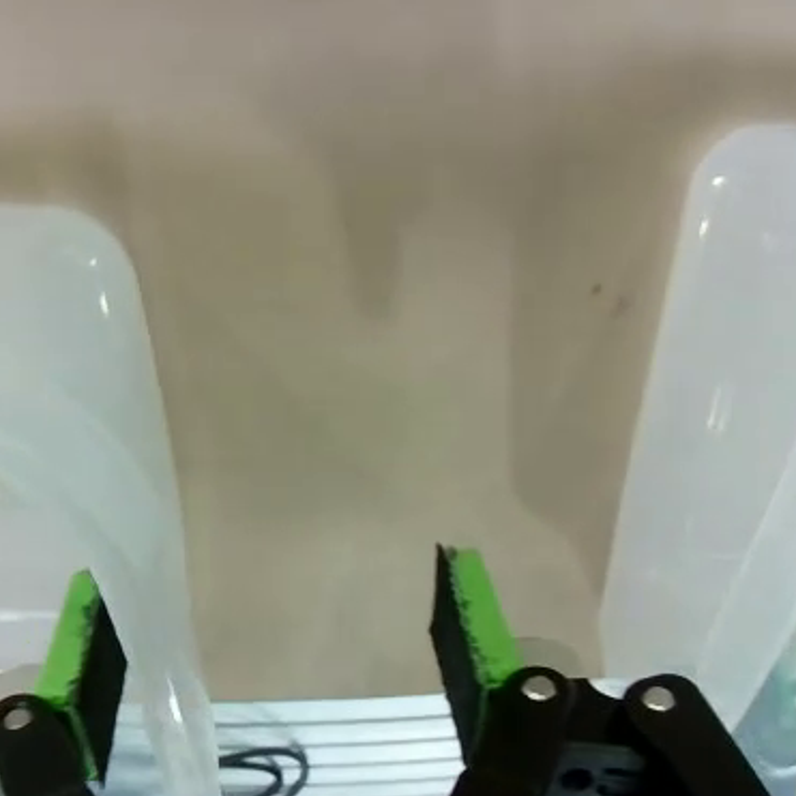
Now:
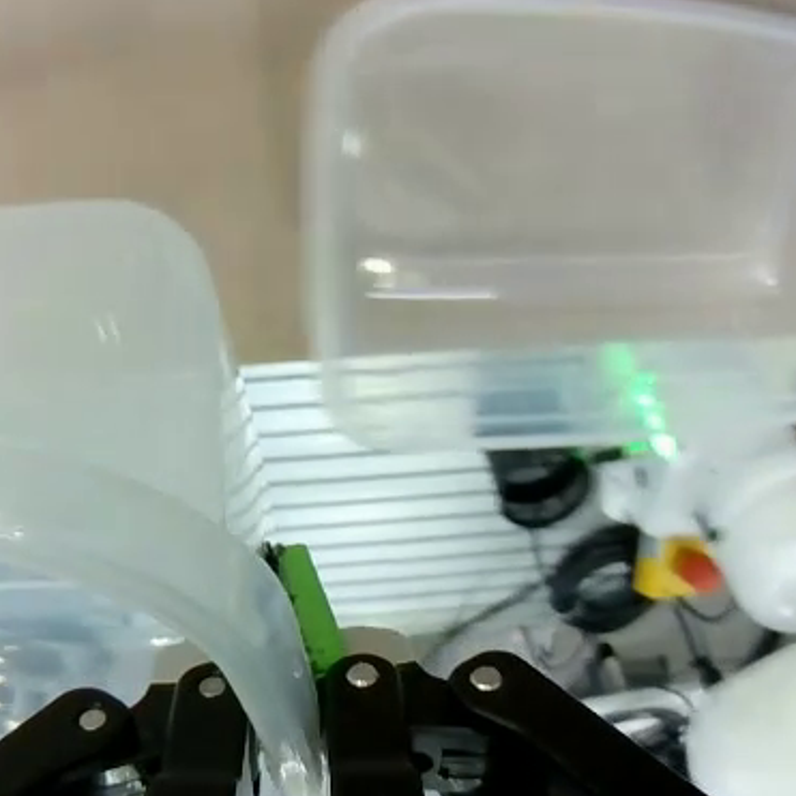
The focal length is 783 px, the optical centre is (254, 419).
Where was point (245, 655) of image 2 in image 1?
moved
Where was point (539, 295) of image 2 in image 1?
out of view
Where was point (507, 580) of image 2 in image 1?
hidden
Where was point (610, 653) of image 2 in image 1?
out of view
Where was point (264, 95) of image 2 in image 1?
[543, 281]
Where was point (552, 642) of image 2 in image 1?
out of view
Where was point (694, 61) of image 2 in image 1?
out of view
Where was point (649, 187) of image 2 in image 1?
out of view
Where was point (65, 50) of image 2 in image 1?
[108, 163]
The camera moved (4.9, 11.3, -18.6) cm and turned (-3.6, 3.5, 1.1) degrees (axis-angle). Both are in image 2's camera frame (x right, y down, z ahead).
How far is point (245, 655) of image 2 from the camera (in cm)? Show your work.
Match in image 1: it moved, so can't triangulate
Depth: about 11.0 cm
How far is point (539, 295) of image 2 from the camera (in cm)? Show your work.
Match in image 1: out of view, so can't triangulate
Depth: about 42.5 cm
